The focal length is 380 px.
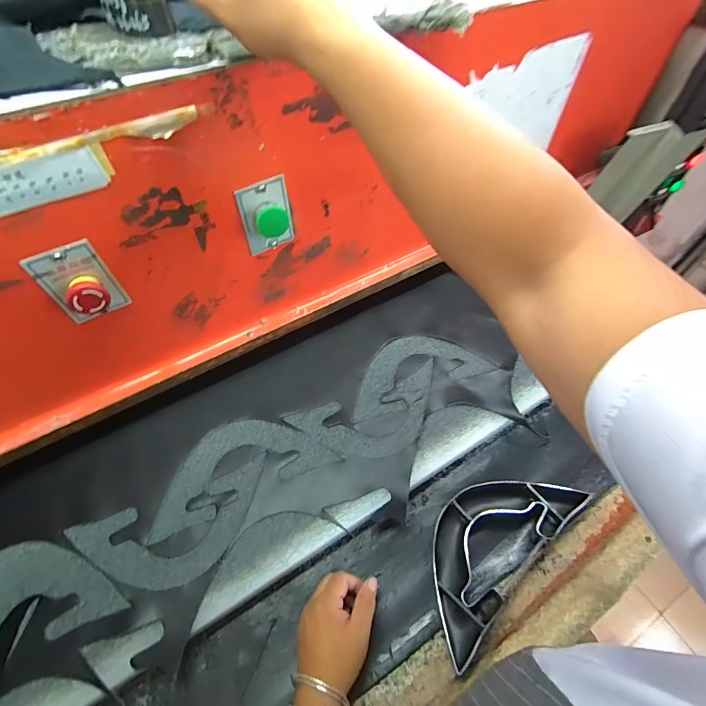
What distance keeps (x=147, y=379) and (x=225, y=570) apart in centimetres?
27.2

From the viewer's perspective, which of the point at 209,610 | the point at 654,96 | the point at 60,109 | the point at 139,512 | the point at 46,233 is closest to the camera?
the point at 60,109

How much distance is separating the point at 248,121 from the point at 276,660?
1.908 ft

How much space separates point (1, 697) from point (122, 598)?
0.122 meters

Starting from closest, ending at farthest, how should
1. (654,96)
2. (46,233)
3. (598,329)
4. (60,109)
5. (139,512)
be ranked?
(598,329)
(60,109)
(46,233)
(139,512)
(654,96)

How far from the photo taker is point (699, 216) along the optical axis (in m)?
1.464

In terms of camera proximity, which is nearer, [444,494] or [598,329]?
[598,329]

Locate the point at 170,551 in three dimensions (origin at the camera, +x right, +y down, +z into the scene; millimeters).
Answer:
(-227, 246, 469)

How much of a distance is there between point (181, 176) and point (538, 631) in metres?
0.605

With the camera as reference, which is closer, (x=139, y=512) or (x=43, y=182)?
(x=43, y=182)

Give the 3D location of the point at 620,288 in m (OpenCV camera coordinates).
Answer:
(0.137, -0.033, 0.194)

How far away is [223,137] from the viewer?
0.372 metres

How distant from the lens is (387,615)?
1.487 ft

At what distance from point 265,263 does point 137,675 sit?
0.491 metres

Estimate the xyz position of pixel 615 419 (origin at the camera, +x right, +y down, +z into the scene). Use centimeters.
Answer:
(12.8, 3.3, 18.5)

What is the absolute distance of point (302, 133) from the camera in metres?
0.412

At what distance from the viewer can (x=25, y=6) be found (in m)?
0.325

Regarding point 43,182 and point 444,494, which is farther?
point 444,494

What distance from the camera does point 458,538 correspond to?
495 millimetres

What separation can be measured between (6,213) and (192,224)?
0.154 meters

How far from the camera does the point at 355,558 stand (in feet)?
1.612

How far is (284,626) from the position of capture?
0.450m

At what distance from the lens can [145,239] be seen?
405 millimetres
